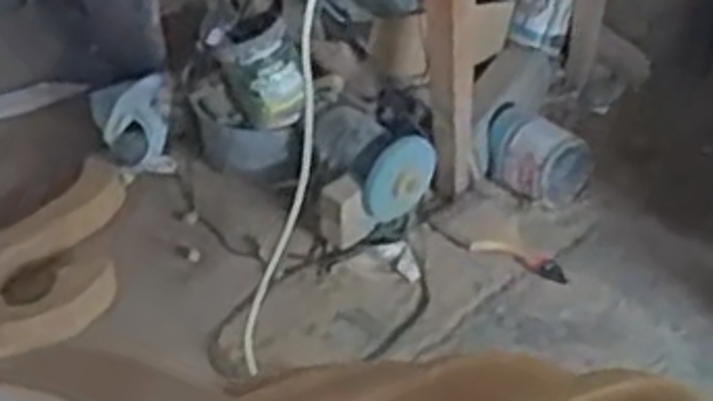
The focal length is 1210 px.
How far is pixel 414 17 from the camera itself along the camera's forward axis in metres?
1.717

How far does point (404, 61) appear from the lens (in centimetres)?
175.2

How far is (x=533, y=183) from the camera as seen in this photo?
1.698 m

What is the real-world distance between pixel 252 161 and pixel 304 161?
0.111 meters

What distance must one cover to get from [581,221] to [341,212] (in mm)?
361

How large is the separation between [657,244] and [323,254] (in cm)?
46.9

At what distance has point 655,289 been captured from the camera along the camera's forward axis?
1543 mm

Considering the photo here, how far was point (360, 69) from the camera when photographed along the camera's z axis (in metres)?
1.741

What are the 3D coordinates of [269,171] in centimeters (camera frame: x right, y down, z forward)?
(-11.9, -4.1, 170.0)

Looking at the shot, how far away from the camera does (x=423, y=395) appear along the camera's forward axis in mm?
645

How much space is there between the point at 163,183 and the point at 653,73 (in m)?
0.750

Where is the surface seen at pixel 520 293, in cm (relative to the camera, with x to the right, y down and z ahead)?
(21.8, 12.4, 158.8)

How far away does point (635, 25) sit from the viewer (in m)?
1.809

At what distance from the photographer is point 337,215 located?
158.9cm

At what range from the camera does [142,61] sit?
1.928 metres

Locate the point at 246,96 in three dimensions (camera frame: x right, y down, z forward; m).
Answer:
(-0.151, -0.145, 1.701)
